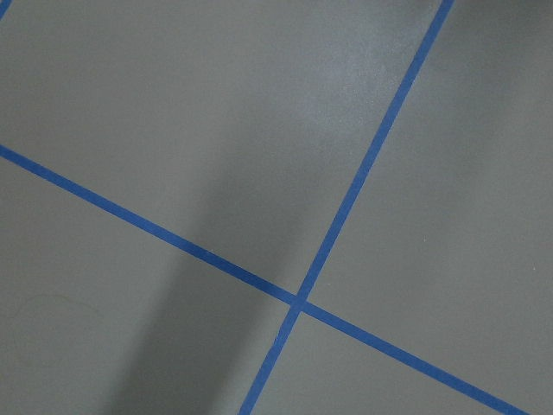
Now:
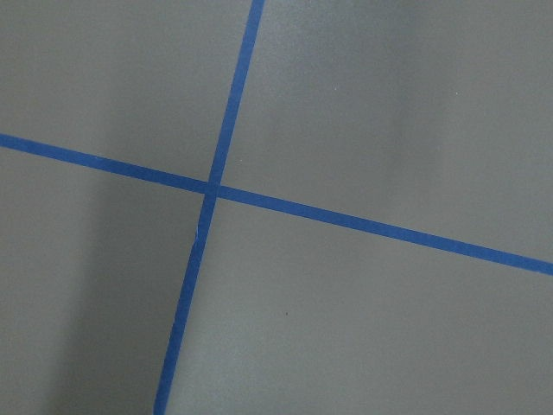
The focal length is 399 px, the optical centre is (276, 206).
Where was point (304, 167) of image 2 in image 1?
[383, 302]
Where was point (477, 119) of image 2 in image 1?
[552, 296]
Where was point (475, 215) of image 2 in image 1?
[534, 386]
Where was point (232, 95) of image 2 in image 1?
[333, 225]
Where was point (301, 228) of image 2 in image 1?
[369, 357]
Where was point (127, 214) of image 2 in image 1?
[220, 307]
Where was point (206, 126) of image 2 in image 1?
[305, 246]
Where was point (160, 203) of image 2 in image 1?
[250, 304]
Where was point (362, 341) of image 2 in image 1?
out of view
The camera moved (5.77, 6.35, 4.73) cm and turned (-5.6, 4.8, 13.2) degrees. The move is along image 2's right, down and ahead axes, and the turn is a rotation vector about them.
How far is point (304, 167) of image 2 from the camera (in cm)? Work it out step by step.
Match in image 1: (383, 302)
Lens distortion: small
With the camera's turn undone = (383, 302) rotated by (5.6, -4.8, -13.2) degrees = (361, 238)
Shift in y = 238 - 167 = 71 px
Pixels from centre = 238 - 206 = 32 px
Depth = (focal length * move down - pixels from centre * move ahead) / shift = (399 * 6.35 - 32 * 4.73) / 71 = (2533.65 - 151.36) / 71 = 2382.29 / 71 = 33.6 cm
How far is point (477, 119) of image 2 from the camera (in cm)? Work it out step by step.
Match in image 1: (552, 296)
Lens distortion: small
With the camera's turn undone = (552, 296) rotated by (5.6, -4.8, -13.2) degrees = (511, 195)
Shift in y = 195 - 119 = 76 px
Pixels from centre = 195 - 206 = -11 px
Depth = (focal length * move down - pixels from centre * move ahead) / shift = (399 * 6.35 - (-11) * 4.73) / 76 = (2533.65 - (-52.03)) / 76 = 2585.68 / 76 = 34.0 cm
